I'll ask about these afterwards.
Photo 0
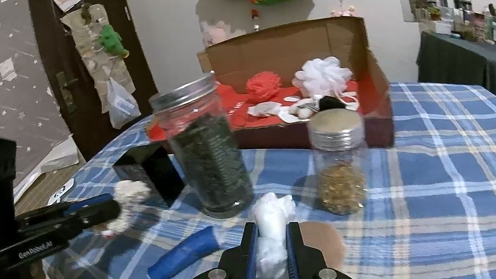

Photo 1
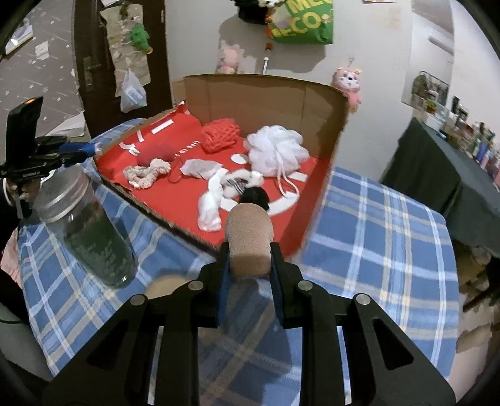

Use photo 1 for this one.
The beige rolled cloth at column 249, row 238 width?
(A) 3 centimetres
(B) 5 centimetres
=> (A) 3 centimetres
